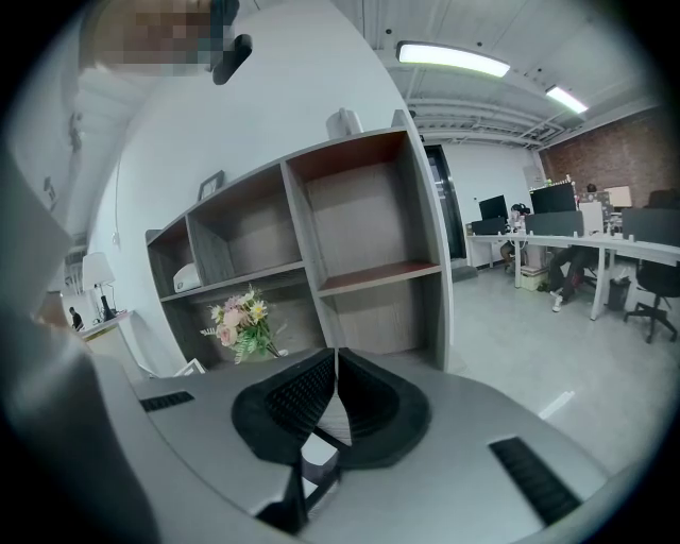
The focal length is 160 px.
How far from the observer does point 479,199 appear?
2381mm

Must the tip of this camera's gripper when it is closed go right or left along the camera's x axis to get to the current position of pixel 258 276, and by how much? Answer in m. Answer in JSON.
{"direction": "left", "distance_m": 0.167}

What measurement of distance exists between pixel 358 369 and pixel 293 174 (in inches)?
14.29

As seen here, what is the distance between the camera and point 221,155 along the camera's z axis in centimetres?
41.6

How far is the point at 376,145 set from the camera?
0.280 metres

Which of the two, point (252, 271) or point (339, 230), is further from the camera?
point (252, 271)

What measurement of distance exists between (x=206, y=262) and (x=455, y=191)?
366.8 cm

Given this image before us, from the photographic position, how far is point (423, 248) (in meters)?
0.340

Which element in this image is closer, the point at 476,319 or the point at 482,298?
the point at 476,319

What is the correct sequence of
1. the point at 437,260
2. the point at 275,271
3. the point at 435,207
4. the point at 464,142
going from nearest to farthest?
the point at 435,207
the point at 437,260
the point at 275,271
the point at 464,142

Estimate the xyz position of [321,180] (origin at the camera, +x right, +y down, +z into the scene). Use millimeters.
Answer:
(-49, -240, 394)

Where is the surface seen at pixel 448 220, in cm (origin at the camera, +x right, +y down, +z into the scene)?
(213.3, -97.0, 270.7)

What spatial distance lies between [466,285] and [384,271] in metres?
2.856

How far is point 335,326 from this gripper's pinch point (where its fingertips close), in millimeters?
300

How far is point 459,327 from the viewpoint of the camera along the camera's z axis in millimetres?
1469

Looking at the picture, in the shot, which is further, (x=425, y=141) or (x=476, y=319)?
(x=425, y=141)

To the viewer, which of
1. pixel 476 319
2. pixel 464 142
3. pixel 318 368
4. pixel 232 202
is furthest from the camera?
pixel 464 142

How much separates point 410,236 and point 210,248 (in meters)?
0.563

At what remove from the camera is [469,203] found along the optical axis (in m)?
2.462

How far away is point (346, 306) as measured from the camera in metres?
0.453

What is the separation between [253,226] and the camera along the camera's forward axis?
1.450 feet

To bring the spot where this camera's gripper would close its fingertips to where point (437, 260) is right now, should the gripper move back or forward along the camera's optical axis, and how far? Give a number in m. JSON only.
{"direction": "forward", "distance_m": 0.177}

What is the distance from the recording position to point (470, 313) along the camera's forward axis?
1.599m

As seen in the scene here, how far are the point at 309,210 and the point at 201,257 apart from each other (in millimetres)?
324

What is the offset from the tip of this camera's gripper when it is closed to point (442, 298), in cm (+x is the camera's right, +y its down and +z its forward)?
(21.6, 0.4, 18.4)

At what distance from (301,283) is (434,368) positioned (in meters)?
0.430

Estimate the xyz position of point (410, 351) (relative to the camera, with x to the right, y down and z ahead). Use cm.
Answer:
(21.9, 25.0, 44.0)
